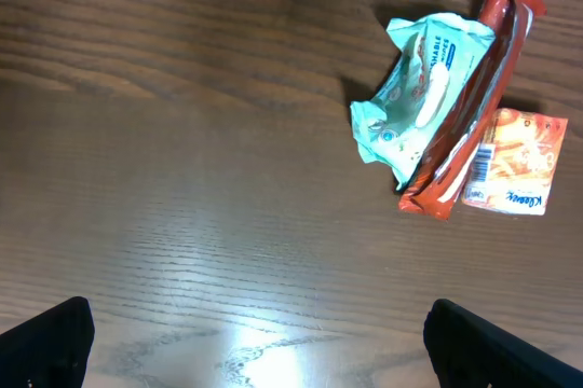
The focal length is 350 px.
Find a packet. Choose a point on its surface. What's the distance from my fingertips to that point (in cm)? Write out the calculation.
Where the fingertips would meet: pixel (253, 318), depth ≈ 9.5 cm
Packet: pixel (514, 165), depth ≈ 25.1 cm
Forward = object depth − fingertip depth = 25.1 − 9.5 = 15.6 cm
Right of the fingertips ≈ 18.8 cm
Down from the fingertips ≈ -5.5 cm
Straight-line distance = √(forward² + right² + down²) = √(15.6² + 18.8² + (-5.5)²) = 25.0 cm
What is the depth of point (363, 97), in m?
0.27
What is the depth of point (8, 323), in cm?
28.3
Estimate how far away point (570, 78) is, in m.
0.28
